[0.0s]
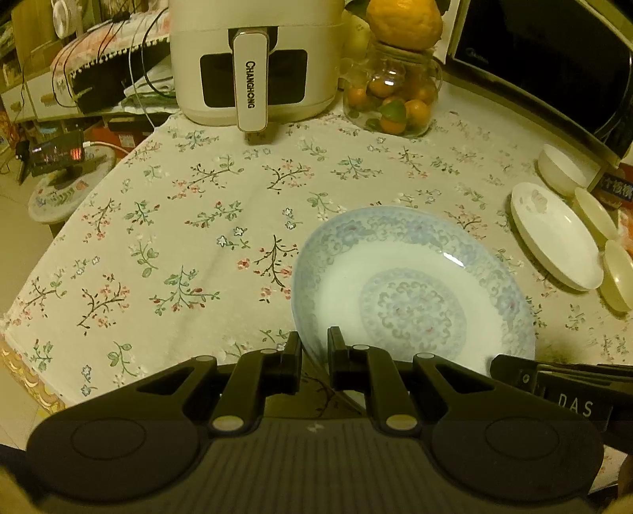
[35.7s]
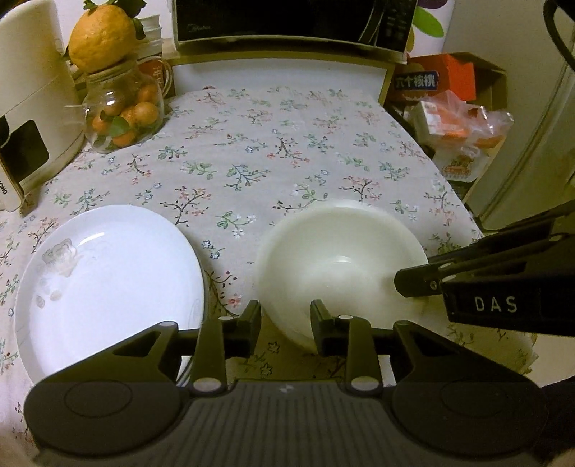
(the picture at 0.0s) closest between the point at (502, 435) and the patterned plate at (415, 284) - the point at (502, 435)
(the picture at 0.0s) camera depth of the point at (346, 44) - 0.364 m
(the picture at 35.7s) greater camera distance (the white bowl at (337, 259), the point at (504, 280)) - the white bowl at (337, 259)
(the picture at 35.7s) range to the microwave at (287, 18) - 0.338 m
